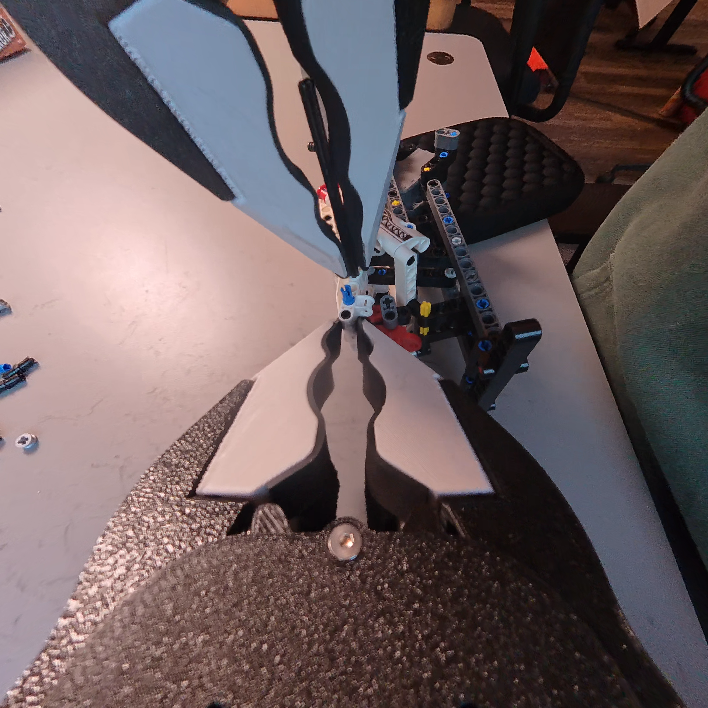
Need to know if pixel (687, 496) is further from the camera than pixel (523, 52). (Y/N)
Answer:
N.
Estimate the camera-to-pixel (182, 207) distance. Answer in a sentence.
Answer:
The z-distance from the camera to pixel (182, 207) is 24.8cm.
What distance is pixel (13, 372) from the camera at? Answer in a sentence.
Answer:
From the lens, pixel (13, 372) is about 17.5cm away.
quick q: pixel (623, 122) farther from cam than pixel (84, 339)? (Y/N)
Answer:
Y.
